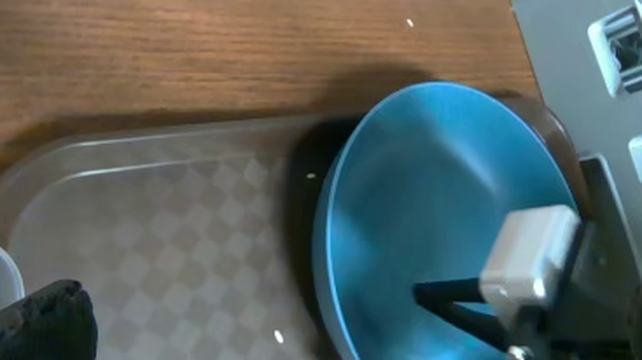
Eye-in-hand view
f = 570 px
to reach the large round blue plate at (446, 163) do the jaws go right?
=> yes
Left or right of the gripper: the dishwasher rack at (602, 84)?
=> Right, judging by the image.
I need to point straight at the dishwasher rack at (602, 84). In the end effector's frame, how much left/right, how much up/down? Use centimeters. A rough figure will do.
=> It's 19 cm right and 11 cm down.
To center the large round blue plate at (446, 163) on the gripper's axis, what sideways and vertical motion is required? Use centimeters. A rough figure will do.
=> Shift 6 cm right and 13 cm down.
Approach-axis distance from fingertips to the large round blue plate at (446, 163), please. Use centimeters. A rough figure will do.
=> Around 26 cm to go.
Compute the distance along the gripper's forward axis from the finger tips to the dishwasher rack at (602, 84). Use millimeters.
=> It's 340 mm.
